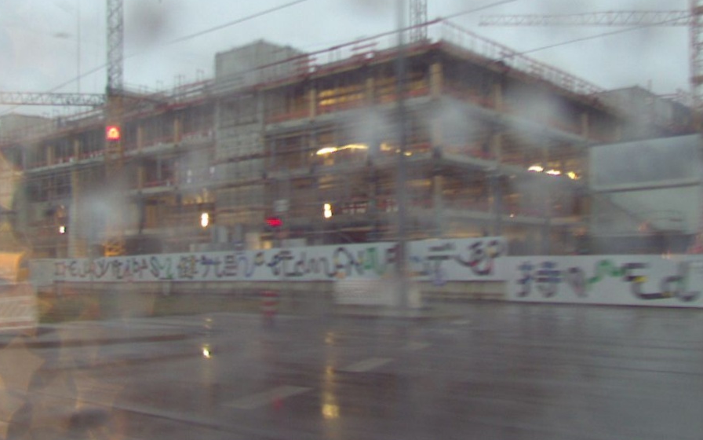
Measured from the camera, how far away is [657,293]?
106 ft

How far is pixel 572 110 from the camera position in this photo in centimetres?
7176

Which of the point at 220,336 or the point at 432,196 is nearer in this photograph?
the point at 220,336

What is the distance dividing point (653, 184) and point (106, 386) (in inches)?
1517

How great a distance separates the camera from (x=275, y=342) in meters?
15.4

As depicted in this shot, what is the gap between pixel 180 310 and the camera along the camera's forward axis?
2988 cm

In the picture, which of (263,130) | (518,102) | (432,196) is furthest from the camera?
(518,102)

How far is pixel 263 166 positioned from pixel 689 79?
3262 centimetres

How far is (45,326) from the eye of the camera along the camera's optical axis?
15763 millimetres

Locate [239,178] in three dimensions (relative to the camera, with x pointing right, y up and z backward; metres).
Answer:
(-9.20, 3.29, -64.00)

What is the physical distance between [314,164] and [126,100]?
1129 inches

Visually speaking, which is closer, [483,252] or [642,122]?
[483,252]

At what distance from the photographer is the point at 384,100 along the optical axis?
181 ft

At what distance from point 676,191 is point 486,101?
82.5 feet

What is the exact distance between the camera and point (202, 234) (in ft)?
217

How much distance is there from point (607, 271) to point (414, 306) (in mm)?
11934

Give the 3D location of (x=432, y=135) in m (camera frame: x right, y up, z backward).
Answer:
(5.29, 5.40, -52.70)

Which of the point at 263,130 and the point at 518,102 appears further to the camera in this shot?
the point at 518,102

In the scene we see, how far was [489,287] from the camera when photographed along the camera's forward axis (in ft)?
124

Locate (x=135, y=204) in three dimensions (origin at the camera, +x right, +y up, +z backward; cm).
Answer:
(-2042, 141, -7273)

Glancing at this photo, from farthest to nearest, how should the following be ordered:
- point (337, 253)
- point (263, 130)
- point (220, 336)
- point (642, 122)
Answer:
point (642, 122) > point (263, 130) > point (337, 253) > point (220, 336)

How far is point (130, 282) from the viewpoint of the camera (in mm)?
50760

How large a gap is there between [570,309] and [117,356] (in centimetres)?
2546
